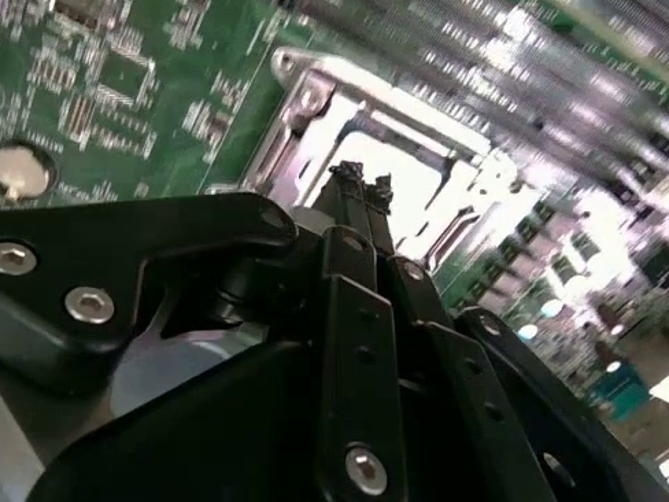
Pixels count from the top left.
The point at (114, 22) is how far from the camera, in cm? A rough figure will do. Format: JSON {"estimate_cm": 17}
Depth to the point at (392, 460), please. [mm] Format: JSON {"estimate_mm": 66}
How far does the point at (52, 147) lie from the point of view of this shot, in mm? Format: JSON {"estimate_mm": 188}
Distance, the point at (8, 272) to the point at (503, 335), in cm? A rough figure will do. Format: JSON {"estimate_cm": 10}
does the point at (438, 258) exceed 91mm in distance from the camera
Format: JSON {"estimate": true}
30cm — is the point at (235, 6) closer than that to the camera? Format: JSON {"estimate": true}
